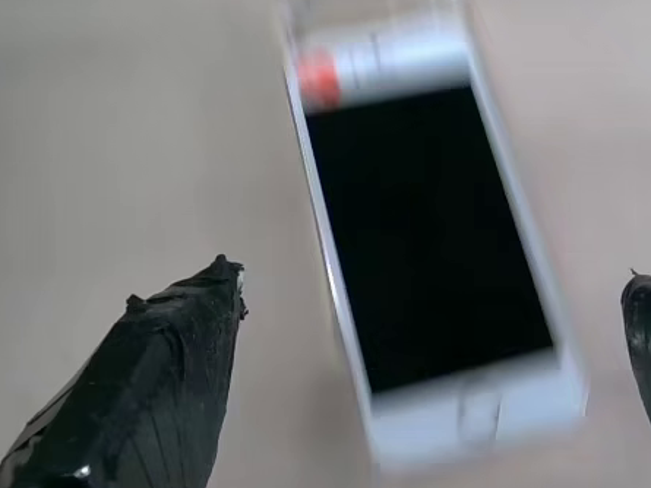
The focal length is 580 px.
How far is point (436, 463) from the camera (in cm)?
14.6
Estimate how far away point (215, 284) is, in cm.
9.3
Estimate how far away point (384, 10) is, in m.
0.182
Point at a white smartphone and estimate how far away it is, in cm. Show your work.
Position in the image: (457, 333)
Edge pixels: (377, 25), (486, 449)
Apparent span = √((486 - 377)² + (449 - 25)²) = 438 px
Physical span ≈ 12.9 cm
Distance from the camera = focal length · physical span / apparent span = 580 · 12.9 / 438 = 17.1 cm
